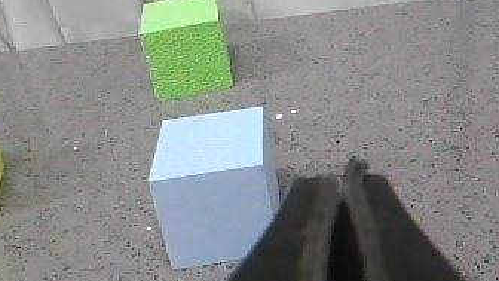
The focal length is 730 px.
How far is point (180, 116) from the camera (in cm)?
55.2
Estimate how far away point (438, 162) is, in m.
0.459
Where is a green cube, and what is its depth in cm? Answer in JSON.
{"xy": [181, 33], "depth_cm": 55.3}
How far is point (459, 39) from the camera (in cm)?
60.9
